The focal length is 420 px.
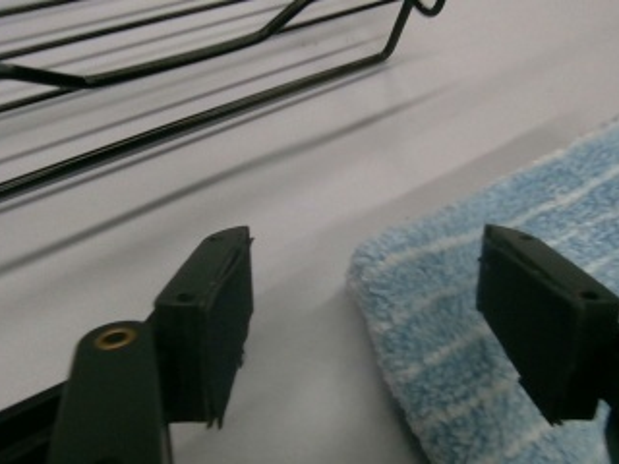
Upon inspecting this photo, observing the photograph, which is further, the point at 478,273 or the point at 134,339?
the point at 478,273

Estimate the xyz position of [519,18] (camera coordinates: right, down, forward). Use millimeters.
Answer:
(112, -114, 219)

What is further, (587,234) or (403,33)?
(403,33)

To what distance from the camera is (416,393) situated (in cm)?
10.5

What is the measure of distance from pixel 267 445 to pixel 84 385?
7.2cm

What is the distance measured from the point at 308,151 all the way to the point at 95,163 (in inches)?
2.93

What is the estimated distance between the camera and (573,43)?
215mm

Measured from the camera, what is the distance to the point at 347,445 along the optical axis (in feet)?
0.379

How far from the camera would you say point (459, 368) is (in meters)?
0.103

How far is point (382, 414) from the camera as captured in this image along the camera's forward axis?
0.120 meters

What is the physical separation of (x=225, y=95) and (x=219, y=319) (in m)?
0.118

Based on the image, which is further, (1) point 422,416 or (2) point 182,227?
(2) point 182,227

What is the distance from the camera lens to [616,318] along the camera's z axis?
0.209 feet

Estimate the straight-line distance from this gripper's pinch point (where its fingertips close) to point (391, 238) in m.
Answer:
0.014

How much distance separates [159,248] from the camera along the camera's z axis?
0.443 ft

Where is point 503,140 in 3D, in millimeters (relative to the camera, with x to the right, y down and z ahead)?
(83, -39, 176)

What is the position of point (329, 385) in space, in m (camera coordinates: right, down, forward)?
(0.006, 0.045, 0.122)

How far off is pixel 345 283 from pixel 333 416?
41 millimetres

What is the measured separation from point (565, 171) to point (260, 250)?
10.6cm

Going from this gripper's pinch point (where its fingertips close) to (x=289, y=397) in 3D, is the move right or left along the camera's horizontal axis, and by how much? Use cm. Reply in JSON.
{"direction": "left", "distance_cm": 1.9}

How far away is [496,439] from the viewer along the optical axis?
0.101 meters

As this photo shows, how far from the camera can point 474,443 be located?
10.0 cm

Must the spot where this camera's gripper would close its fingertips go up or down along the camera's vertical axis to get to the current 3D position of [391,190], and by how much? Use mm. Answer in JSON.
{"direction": "up", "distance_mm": 23}

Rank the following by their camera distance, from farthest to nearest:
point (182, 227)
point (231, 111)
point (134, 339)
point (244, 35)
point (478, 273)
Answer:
1. point (244, 35)
2. point (231, 111)
3. point (182, 227)
4. point (478, 273)
5. point (134, 339)

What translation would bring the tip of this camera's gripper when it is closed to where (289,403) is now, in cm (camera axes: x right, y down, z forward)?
(-1.9, 4.1, 0.6)

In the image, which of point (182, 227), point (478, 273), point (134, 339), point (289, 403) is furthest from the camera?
point (182, 227)

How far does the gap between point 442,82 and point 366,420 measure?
0.146 metres
